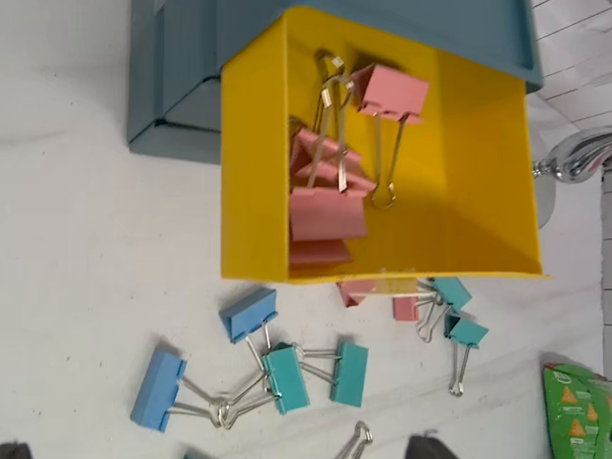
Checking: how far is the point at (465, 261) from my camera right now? 35.3 centimetres.
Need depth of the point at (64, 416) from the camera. 32.1 centimetres.
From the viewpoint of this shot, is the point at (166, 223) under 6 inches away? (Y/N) N.
